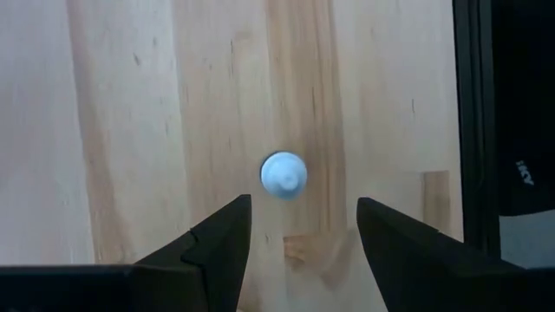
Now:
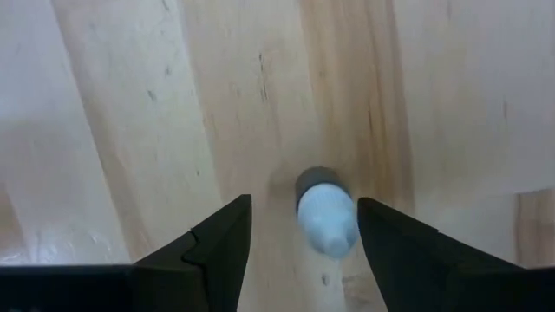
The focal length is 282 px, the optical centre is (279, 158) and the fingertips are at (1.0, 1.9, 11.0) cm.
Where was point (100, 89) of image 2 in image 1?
[90, 48]
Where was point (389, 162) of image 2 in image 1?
[327, 143]
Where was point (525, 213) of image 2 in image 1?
[429, 188]
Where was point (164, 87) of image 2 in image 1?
[149, 55]
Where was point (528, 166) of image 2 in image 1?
[430, 151]
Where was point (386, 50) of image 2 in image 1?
[327, 46]
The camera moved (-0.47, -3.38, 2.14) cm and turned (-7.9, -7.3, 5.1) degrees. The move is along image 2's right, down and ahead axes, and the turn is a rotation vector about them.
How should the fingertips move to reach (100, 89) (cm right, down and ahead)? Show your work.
Match in image 1: (90, 48)
Lens distortion: small
With the camera's turn undone = (90, 48) rotated by (7.9, 7.3, -5.1) degrees = (119, 27)
Shift in y = 27 - 89 = -62 px
Pixels from centre = 27 - 158 = -131 px
Depth = (focal length * move down - pixels from centre * move ahead) / shift = (282 * (-3.38) - (-131) * 2.14) / (-62) = (-953.16 - (-280.34)) / (-62) = -672.82 / (-62) = 10.9 cm
Right of the camera = (x - centre x) * depth / focal length = (100 - 279) * 10.9 / 282 = -6.9 cm
Down from the camera = (y - centre y) * depth / focal length = (89 - 158) * 10.9 / 282 = -2.7 cm
From the fingertips = (right, down, depth) - fingertips = (-6.9, -2.7, 10.9) - (1.0, 1.9, 11.0) = (-7.9, -4.6, -0.1) cm
Would closing now pinch that exact spot? no
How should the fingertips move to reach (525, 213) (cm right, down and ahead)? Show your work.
Match in image 1: (429, 188)
Lens distortion: small
With the camera's turn undone = (429, 188) rotated by (7.9, 7.3, -5.1) degrees = (479, 134)
Shift in y = 134 - 213 = -79 px
Pixels from centre = 134 - 158 = -24 px
Depth = (focal length * move down - pixels from centre * move ahead) / shift = (282 * (-3.38) - (-24) * 2.14) / (-79) = (-953.16 - (-51.36)) / (-79) = -901.8 / (-79) = 11.4 cm
Right of the camera: about 10.1 cm
Down from the camera: about 2.3 cm
From the fingertips = (right, down, depth) - fingertips = (10.1, 2.3, 11.4) - (1.0, 1.9, 11.0) = (9.1, 0.4, 0.4) cm
Would closing now pinch that exact spot? no
